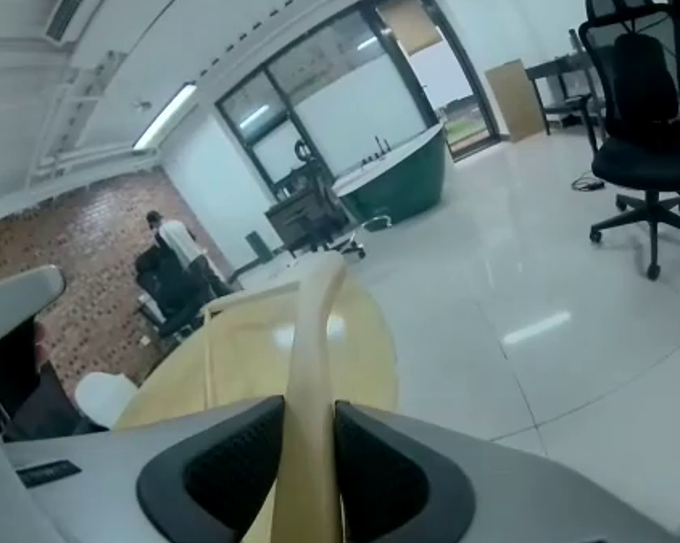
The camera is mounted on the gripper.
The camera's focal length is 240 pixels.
How far from the camera would you say the point at 439,84 is? (in m) Roughly is fine. Format: JSON -> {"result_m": 6.1}
How far away does the point at 181,200 sit from the point where this was shot? (in m) Roughly is fine. Format: JSON -> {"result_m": 7.5}
does the camera sit more than 4 metres from the point at 268,139
Format: JSON -> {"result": true}
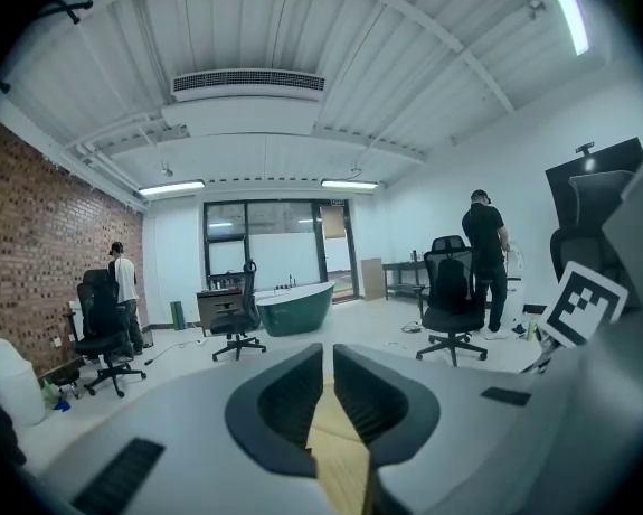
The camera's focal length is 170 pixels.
How far from the camera would you say the point at 277,215 is? (in m) Roughly is fine. Format: JSON -> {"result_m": 8.1}
How far away does the point at 413,321 sit from the point where this was shot? (in m) Roughly is fine. Format: JSON -> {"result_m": 4.6}
does the camera sit more than 9 metres from the point at 452,140
Format: JSON -> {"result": false}
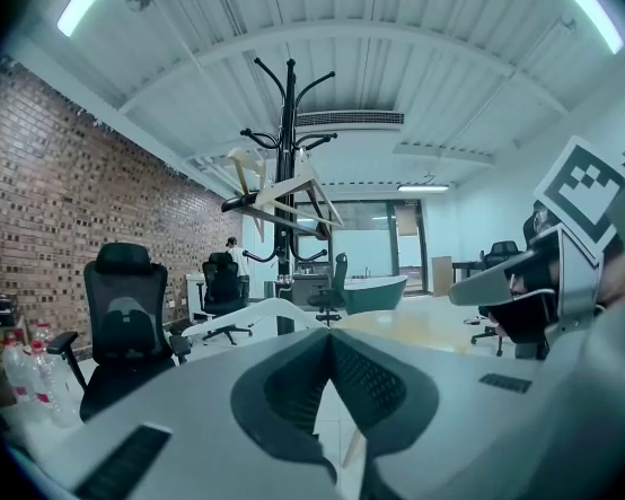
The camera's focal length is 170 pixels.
How far from the camera would you say the point at 329,172 is? (in m) Roughly is fine. Format: JSON -> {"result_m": 7.1}
How far away does the point at 349,226 sit from the point where this was shot? (in m) Roughly is fine. Format: JSON -> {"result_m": 9.2}
does the camera sit more than 20 metres from the point at 421,284
Format: JSON -> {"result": false}
